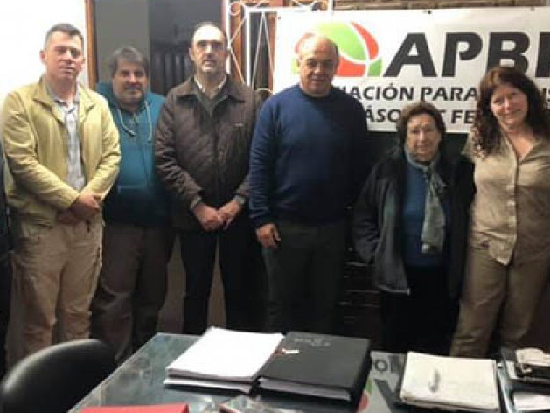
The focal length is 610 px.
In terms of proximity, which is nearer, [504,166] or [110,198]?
[504,166]

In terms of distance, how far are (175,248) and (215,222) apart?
2.30 ft

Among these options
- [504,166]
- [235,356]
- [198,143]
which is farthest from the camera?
[198,143]

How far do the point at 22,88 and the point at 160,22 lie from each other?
60.8 inches

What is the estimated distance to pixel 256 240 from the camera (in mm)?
2960

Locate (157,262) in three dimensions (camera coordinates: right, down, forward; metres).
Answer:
(-0.56, 0.27, 2.94)

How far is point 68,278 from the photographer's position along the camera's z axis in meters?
2.66

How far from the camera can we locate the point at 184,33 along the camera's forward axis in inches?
153

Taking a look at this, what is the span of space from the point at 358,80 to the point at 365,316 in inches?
48.0

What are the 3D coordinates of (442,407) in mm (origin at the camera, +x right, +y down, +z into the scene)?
(356, 425, 1290)

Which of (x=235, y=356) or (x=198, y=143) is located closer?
(x=235, y=356)

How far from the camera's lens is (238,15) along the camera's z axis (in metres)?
3.30

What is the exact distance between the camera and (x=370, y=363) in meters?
1.50

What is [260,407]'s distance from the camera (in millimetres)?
1313

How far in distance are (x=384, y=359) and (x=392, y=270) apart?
90 cm

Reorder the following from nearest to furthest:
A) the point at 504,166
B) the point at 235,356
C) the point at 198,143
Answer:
1. the point at 235,356
2. the point at 504,166
3. the point at 198,143

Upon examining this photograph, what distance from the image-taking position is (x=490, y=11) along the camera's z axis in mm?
2775

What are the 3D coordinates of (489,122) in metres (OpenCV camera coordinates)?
(0.84, -0.33, 2.38)

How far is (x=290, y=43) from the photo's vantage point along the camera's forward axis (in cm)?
304

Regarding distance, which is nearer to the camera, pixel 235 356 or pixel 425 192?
pixel 235 356

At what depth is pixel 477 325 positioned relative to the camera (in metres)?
2.39

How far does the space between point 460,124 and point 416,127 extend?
1.80 ft

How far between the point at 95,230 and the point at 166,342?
115cm
